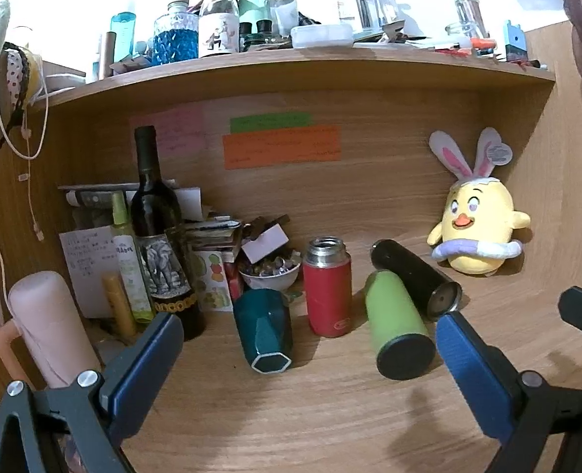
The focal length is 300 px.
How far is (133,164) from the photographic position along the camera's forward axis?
510 mm

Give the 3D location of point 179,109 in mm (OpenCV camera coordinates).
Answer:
(-203, -226, 487)

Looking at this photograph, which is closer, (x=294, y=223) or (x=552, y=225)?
(x=552, y=225)

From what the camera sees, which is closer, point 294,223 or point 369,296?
point 369,296

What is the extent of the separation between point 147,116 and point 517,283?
2.446ft

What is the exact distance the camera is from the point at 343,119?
1.691 ft

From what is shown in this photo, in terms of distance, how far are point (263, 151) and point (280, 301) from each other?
0.282 metres

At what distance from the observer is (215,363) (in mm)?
358

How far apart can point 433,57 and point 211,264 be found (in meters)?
0.421

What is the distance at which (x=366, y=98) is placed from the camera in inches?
19.90

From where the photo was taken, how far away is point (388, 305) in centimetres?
34.7

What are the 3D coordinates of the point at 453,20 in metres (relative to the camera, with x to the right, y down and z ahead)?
(0.351, -0.476, 0.466)

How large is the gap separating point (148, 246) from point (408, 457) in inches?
14.51

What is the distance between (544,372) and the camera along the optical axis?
23.6 cm

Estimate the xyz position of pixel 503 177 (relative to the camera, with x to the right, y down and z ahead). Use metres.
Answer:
(0.421, -0.115, 0.486)

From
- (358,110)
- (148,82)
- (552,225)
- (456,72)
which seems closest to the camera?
(148,82)

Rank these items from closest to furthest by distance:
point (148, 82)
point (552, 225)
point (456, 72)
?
point (148, 82), point (456, 72), point (552, 225)

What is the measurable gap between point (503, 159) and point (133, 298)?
680 millimetres

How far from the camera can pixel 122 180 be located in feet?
1.692

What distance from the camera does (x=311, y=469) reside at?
0.204 meters

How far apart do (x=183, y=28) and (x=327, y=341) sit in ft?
1.460

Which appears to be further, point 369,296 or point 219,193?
point 219,193

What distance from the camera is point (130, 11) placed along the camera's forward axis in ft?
1.065
